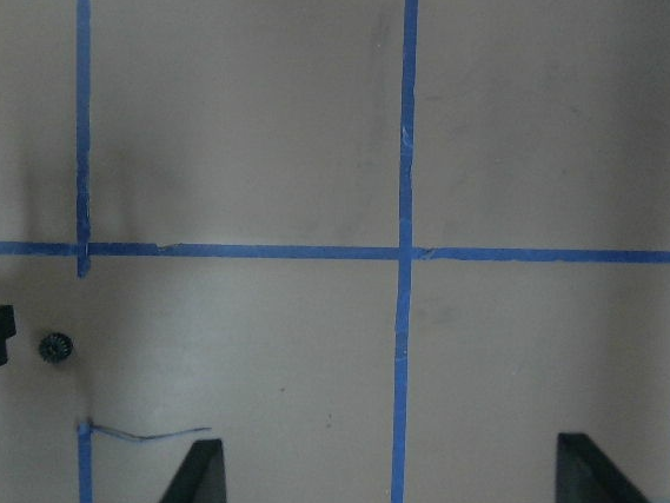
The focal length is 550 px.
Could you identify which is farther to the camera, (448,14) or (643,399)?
(643,399)

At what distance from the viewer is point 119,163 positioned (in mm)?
418

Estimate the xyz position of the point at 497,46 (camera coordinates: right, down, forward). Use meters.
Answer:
(0.125, -0.158, 0.419)

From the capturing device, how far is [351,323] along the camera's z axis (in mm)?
433

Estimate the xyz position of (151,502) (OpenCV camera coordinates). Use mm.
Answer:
(-147, 200, 439)

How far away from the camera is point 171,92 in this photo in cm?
41.5

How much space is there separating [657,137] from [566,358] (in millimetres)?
190

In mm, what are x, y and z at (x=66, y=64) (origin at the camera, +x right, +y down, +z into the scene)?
(-200, -140, 411)

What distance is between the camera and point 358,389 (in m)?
0.44

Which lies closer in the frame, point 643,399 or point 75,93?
point 75,93

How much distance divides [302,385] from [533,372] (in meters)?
0.19

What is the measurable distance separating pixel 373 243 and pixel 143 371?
8.12 inches

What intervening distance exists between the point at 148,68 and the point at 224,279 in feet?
0.55

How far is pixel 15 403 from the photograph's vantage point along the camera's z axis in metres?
0.43

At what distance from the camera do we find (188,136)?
41.8 centimetres

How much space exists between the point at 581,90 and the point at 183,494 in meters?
0.42

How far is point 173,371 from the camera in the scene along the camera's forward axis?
432 millimetres

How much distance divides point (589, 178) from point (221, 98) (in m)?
0.29

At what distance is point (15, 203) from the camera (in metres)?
0.42

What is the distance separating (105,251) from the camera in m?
0.42
